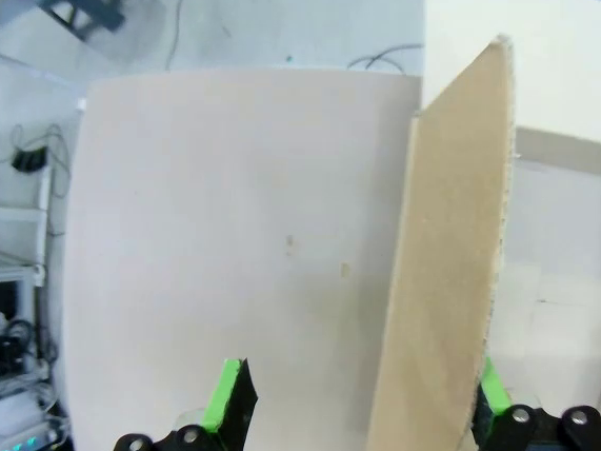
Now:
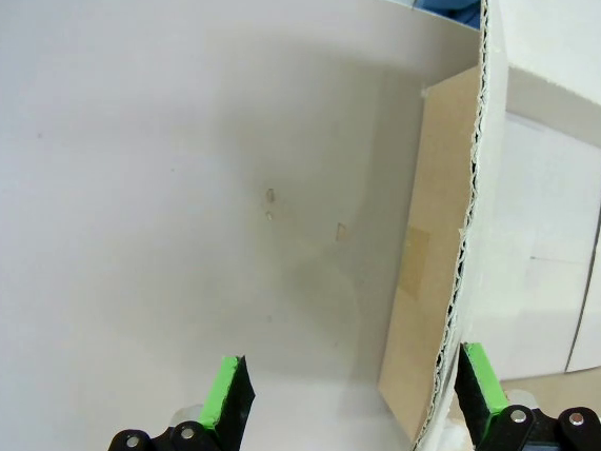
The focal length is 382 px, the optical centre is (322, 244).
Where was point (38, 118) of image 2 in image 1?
[136, 180]
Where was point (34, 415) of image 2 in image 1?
[116, 391]
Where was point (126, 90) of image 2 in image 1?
[193, 162]
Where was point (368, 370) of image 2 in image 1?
[369, 392]
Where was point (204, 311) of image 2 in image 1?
[241, 325]
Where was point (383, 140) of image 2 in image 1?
[379, 194]
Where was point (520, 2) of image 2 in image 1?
[453, 55]
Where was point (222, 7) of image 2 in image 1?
[254, 98]
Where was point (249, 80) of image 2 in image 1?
[274, 153]
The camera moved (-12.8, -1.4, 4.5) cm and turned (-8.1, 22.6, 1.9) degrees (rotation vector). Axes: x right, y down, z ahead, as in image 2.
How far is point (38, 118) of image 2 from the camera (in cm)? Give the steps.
Same point in image 1: (136, 180)
Lens distortion: too large to triangulate
Estimated depth ~ 22.5 cm
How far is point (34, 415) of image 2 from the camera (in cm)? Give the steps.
Same point in image 1: (116, 391)
Lens distortion: too large to triangulate
Estimated depth ~ 25.9 cm
